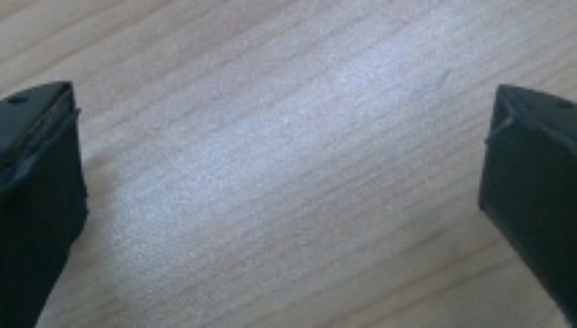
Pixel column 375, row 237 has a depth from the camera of 11.6 cm.
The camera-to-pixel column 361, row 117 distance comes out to 12.3 cm.
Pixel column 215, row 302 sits 10.8 cm from the camera.
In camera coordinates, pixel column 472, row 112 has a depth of 12.6 cm.
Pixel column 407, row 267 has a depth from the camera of 11.4 cm.
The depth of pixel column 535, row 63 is 13.2 cm.
